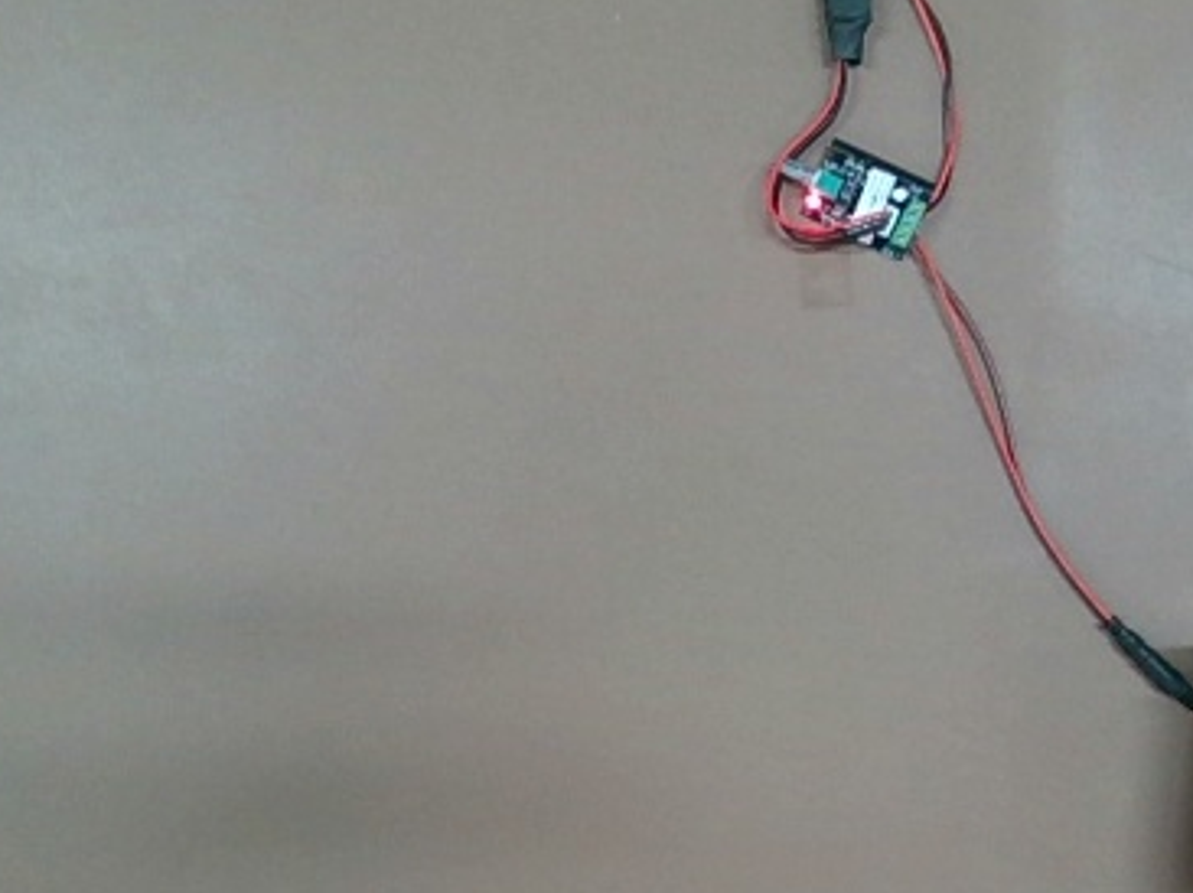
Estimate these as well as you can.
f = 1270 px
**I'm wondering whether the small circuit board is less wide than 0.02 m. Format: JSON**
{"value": false}

